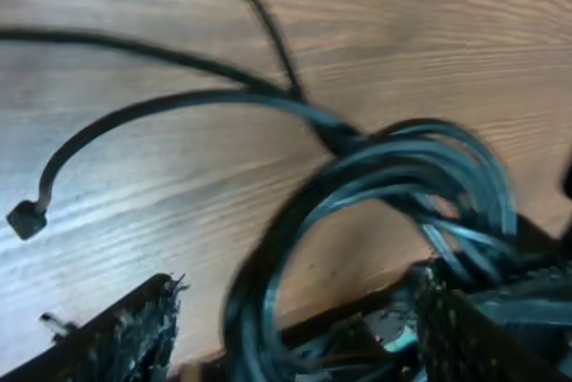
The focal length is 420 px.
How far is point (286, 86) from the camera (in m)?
0.322
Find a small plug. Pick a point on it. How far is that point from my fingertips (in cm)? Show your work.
Where the fingertips would meet: at (299, 299), depth ≈ 9.5 cm
Small plug: at (26, 220), depth ≈ 25.7 cm
Forward = object depth - fingertip depth = 25.7 - 9.5 = 16.2 cm
Right of the fingertips ≈ -17.1 cm
Down from the fingertips ≈ 0.9 cm
Distance = √(forward² + right² + down²) = √(16.2² + (-17.1)² + 0.9²) = 23.6 cm
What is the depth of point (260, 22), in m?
0.290
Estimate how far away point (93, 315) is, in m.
0.308
